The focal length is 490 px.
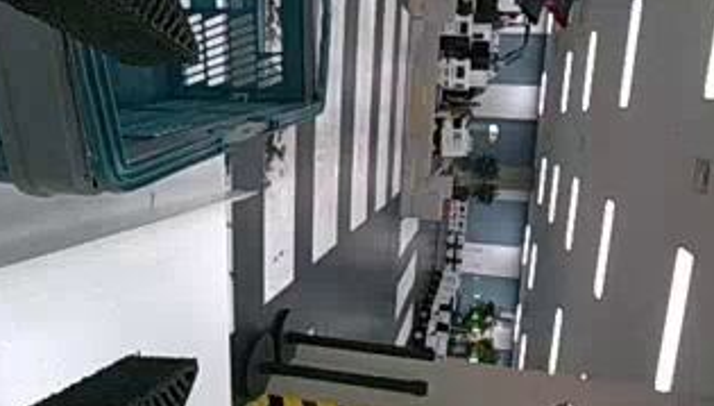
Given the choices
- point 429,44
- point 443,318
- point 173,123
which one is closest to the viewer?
point 173,123

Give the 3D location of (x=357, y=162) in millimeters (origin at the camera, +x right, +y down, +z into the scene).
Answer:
(4, -346, 4194)

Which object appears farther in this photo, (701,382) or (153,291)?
(701,382)

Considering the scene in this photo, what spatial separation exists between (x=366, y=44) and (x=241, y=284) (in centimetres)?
261.8

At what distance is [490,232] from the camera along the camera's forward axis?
1242.8 centimetres

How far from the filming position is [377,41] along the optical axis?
14.909 ft

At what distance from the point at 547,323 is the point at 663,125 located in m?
5.633

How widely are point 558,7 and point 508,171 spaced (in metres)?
6.782

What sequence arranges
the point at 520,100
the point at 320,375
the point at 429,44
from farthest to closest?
the point at 520,100, the point at 429,44, the point at 320,375

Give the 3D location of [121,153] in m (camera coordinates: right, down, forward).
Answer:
(-0.104, -0.022, 0.223)

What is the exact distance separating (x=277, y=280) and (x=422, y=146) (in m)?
4.696

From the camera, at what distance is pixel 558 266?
8.735m

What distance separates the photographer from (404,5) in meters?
5.724

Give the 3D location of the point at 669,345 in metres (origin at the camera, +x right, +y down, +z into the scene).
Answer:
(2.480, 1.134, 3.728)

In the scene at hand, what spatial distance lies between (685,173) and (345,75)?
284.0cm

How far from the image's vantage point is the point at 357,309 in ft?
15.353

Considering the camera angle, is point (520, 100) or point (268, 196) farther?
point (520, 100)

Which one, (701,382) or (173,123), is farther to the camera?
(701,382)

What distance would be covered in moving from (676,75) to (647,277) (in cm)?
185.7

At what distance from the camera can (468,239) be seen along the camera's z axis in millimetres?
12689

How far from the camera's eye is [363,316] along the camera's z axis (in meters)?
5.004

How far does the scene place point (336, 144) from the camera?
362.6cm

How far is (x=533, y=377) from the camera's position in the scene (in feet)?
9.434
